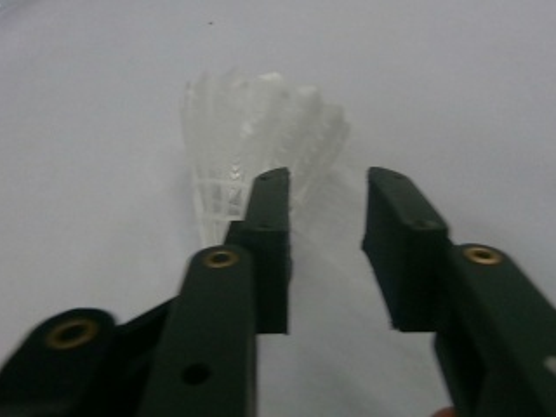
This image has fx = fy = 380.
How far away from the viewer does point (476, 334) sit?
About 59 millimeters from the camera.
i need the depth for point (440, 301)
Depth: 76 millimeters.
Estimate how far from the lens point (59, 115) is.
Its depth is about 196 millimeters.
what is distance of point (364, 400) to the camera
122 millimeters.
